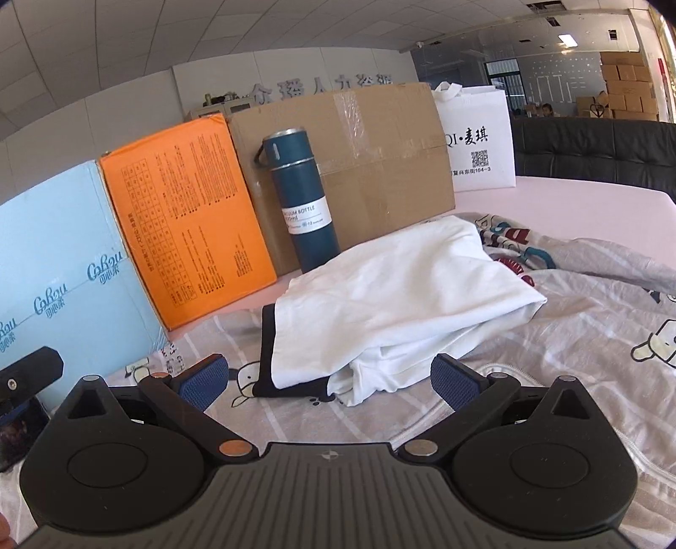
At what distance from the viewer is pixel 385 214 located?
0.574m

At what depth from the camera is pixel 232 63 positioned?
339.2 centimetres

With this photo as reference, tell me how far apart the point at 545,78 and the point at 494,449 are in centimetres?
635.2

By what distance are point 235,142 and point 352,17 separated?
4178 millimetres

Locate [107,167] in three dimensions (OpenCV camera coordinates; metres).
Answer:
(-0.311, -0.162, 0.345)

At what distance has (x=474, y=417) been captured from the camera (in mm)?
67

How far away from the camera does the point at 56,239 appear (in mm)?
273

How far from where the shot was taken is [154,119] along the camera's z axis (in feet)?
10.201

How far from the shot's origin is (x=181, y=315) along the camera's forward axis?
0.451 metres

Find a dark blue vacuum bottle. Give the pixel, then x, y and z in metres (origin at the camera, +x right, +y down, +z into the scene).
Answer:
(303,199), at (-0.031, -0.112, 0.420)

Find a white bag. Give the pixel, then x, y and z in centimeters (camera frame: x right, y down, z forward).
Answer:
(478,144), at (36.2, -33.0, 64.5)

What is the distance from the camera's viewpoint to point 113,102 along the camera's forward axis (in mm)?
2738

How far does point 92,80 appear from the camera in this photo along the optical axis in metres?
2.231

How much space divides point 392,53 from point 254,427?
6.400 meters

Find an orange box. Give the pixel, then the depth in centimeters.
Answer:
(189,220), 42.5 centimeters

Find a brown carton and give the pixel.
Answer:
(372, 156)

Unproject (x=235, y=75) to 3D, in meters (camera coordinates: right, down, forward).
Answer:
(-1.224, -2.773, 3.462)

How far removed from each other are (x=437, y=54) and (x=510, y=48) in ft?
4.839

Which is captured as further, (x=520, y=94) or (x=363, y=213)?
(x=520, y=94)

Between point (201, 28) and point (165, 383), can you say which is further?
point (201, 28)

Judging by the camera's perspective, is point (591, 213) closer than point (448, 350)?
No
